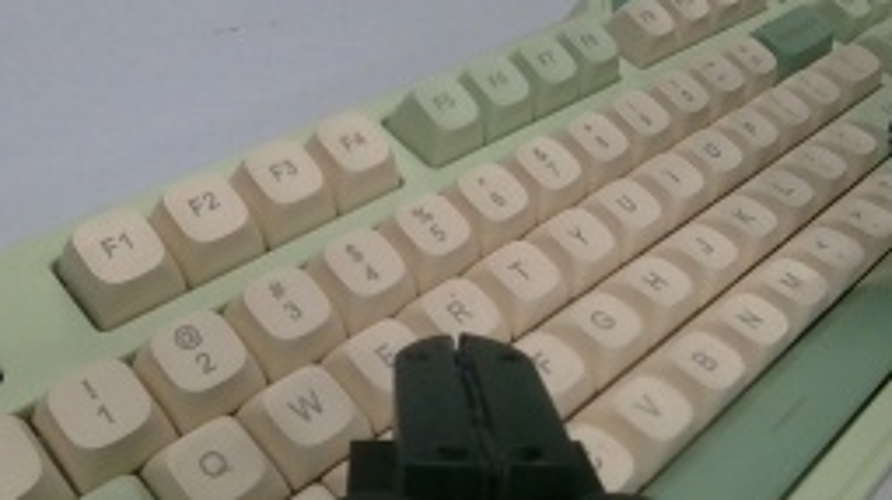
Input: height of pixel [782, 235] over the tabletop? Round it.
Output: 1 inch
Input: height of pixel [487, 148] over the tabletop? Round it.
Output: 1 inch
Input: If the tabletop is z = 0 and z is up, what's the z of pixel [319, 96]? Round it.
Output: 0 inches
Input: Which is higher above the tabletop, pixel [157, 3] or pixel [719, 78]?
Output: Pixel [719, 78]
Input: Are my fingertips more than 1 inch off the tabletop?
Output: Yes
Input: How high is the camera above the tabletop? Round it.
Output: 6 inches
